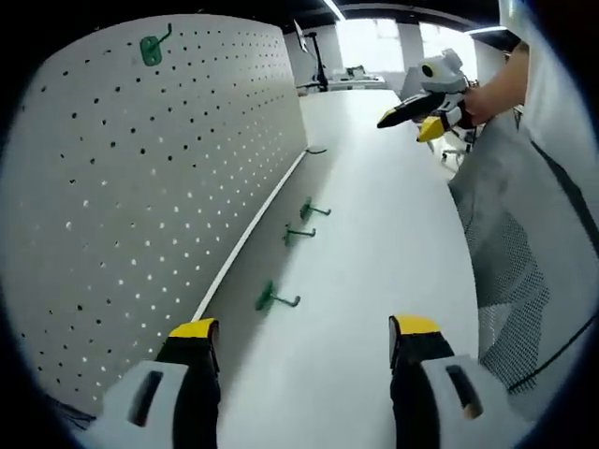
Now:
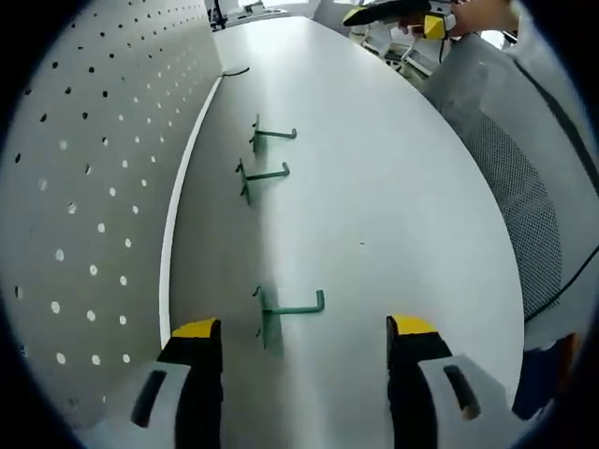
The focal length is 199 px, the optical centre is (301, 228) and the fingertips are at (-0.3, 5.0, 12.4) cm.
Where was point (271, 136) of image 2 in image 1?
[315, 211]
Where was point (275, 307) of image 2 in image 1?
[273, 294]
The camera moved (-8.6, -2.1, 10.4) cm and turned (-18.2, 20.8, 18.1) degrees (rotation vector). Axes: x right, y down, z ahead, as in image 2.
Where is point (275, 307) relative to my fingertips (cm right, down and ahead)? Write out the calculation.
In image 1: (273, 294)
Lens distortion: small
Without the rotation = (273, 294) rotated by (18.2, -20.8, -18.1) degrees = (211, 250)
Shift in x = 211 - 275 = -64 px
Pixels from centre = 211 - 301 = -90 px
Depth = (focal length × move right - pixels from centre × move ahead) / shift = (199 × (-8.6) - (-90) × 10.4) / (-64) = (-1711.4 - (-936)) / (-64) = -775.4 / (-64) = 12.1 cm
Right of the camera ≈ -1.7 cm
Down from the camera ≈ 5.1 cm
From the fingertips = (right, down, depth) - fingertips = (-1.7, 5.1, 12.1) - (-0.3, 5.0, 12.4) = (-1.4, 0.1, -0.3) cm
Is that point where the fingertips would close? yes
